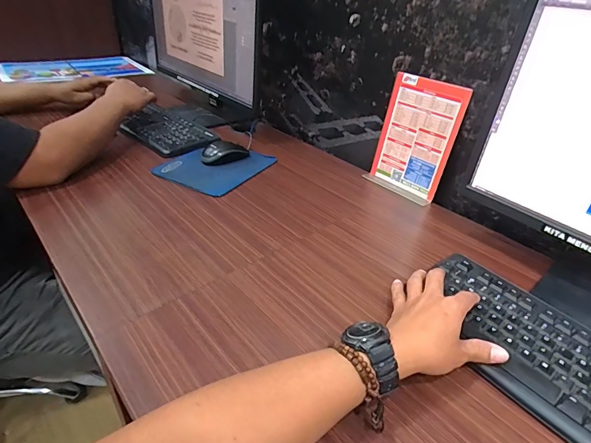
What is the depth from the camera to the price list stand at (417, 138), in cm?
71.1
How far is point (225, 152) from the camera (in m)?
0.780
